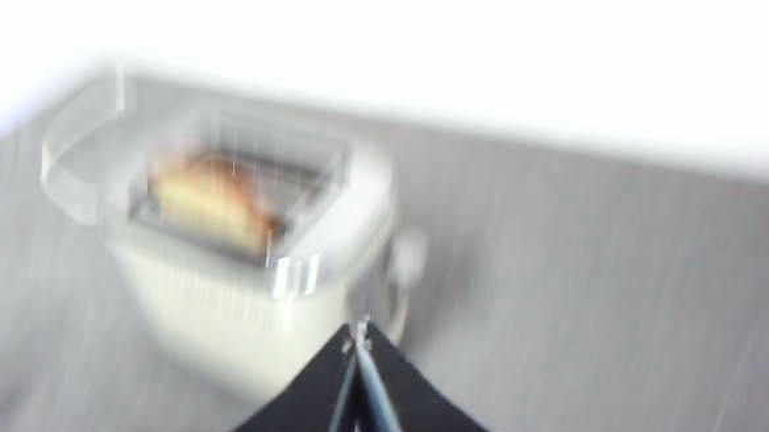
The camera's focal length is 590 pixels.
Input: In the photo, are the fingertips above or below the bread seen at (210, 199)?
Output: In the photo, the fingertips are below the bread seen at (210, 199).
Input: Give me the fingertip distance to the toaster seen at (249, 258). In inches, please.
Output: approx 13 inches
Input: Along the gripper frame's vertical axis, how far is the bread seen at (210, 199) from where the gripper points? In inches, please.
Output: The up/down offset of the bread seen at (210, 199) from the tool axis, in the end effector's frame, is 3 inches down.
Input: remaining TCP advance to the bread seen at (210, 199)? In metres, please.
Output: That'd be 0.33 metres.
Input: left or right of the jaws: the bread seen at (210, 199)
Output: The bread seen at (210, 199)? left.
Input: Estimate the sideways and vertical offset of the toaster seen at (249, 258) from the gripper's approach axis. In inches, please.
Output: It's 3 inches to the left and 4 inches down in the gripper's frame.
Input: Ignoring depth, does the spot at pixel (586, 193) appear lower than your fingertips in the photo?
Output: No.
